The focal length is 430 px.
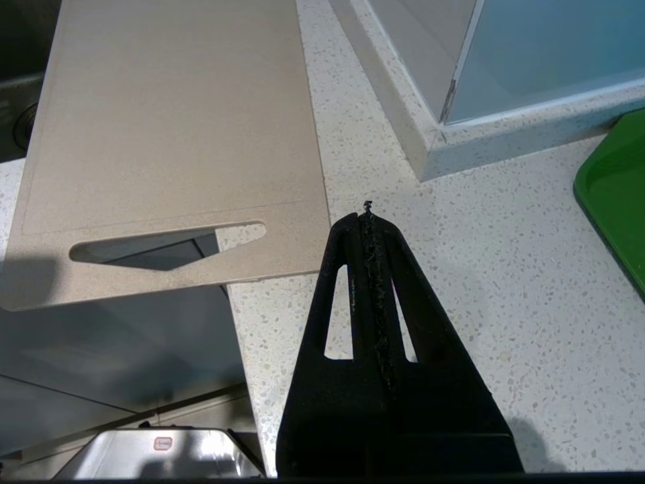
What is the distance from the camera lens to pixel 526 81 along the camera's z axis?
0.305m

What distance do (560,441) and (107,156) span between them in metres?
0.406

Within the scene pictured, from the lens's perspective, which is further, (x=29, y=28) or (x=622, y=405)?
(x=29, y=28)

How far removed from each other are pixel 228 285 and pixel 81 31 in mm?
333

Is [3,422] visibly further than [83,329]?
Yes

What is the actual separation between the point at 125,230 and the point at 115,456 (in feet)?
2.515

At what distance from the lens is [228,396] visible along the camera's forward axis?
1.174 m

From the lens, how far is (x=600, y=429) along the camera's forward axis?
272 mm

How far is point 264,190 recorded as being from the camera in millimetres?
356

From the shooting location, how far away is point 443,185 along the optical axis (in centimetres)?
35.7

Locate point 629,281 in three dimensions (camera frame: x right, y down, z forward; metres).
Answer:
(0.226, 0.030, 0.316)

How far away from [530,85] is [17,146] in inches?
29.10

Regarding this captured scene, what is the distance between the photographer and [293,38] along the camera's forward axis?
430 mm

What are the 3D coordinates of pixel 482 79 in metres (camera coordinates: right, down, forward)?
(0.107, -0.109, 0.290)

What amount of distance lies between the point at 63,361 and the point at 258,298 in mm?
410

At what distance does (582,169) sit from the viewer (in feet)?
1.138

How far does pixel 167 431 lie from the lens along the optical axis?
0.922 metres

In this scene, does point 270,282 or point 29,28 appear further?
point 29,28

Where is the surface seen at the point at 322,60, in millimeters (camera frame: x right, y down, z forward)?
(-1, -175, 418)

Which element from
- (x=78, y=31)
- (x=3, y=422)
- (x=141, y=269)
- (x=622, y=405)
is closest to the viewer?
(x=622, y=405)

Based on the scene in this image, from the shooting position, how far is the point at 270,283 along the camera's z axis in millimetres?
322

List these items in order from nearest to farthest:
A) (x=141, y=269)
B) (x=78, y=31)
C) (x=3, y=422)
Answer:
1. (x=141, y=269)
2. (x=78, y=31)
3. (x=3, y=422)

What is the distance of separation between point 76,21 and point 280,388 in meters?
0.435
